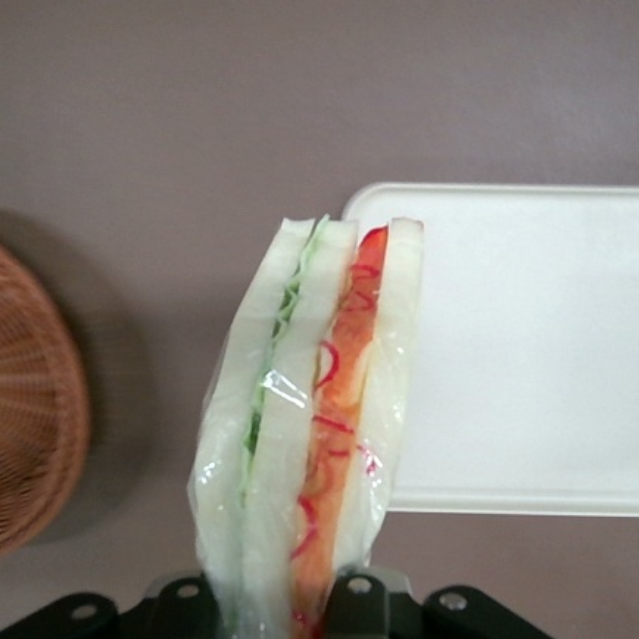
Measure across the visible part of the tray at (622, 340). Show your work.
Actual span ≈ 26.9 cm
Opposite edges: (580, 514), (585, 187)
Span in the image = √((585 - 580)² + (514 - 187)²) = 327 px
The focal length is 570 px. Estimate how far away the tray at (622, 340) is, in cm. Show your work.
Distance from the camera = focal length × actual span / span in the image = 570 × 26.9 / 327 = 46.9 cm
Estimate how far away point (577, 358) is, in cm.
45.4
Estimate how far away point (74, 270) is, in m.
0.453
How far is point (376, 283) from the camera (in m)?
0.164
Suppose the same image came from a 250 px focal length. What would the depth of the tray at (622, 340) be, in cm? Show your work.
Distance from the camera = focal length × actual span / span in the image = 250 × 26.9 / 327 = 20.6 cm
